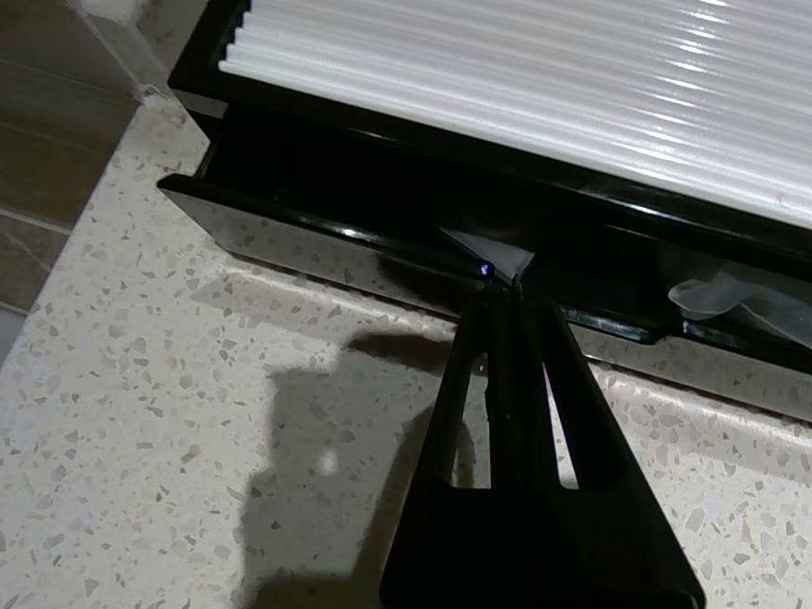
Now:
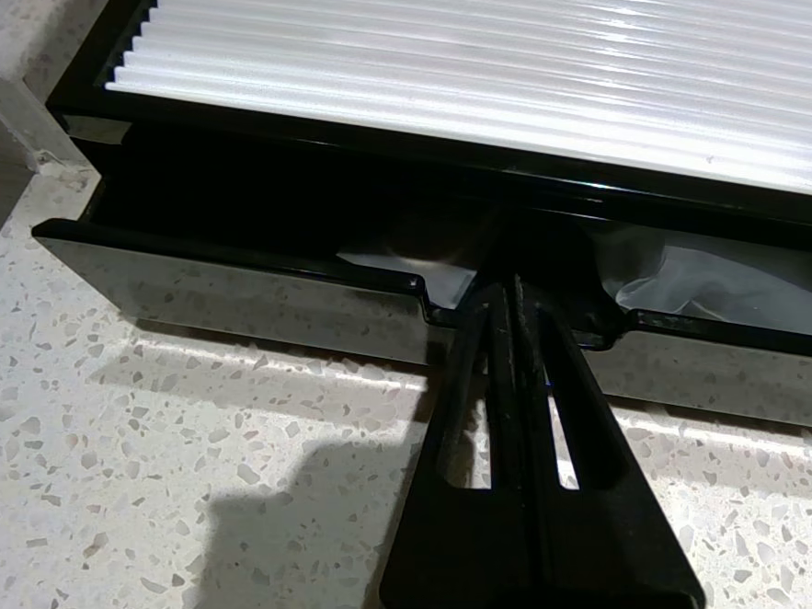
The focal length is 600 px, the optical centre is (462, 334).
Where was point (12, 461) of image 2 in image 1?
[124, 374]
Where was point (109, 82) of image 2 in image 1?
[222, 60]
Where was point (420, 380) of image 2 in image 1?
hidden
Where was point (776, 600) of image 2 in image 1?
[767, 583]
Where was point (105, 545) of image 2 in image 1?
[198, 455]
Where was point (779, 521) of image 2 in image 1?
[785, 516]
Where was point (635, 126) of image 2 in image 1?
[713, 154]
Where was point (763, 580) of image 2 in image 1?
[760, 565]
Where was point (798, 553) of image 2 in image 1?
[797, 547]
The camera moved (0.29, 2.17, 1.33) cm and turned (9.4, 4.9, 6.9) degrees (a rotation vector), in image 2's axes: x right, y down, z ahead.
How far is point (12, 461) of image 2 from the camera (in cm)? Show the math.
Match in image 1: (124, 374)
Lens distortion: small
Corrected for the turn = (124, 374) rotated by (-9.4, -4.9, -6.9) degrees = (55, 528)
Parallax in y = 528 - 461 = 67 px
Pixels from centre = 528 - 334 = 194 px
Depth = (focal length * move down - pixels from centre * move ahead) / parallax = (600 * 2.17 - 194 * 1.33) / 67 = (1302 - 258.02) / 67 = 1043.98 / 67 = 15.6 cm
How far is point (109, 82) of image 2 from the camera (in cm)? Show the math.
Match in image 1: (222, 60)
Lens distortion: small
Corrected for the turn = (222, 60) rotated by (-9.4, -4.9, -6.9) degrees = (150, 196)
Parallax in y = 196 - 82 = 114 px
Pixels from centre = 196 - 334 = -138 px
Depth = (focal length * move down - pixels from centre * move ahead) / parallax = (600 * 2.17 - (-138) * 1.33) / 114 = (1302 - (-183.54)) / 114 = 1485.54 / 114 = 13.0 cm
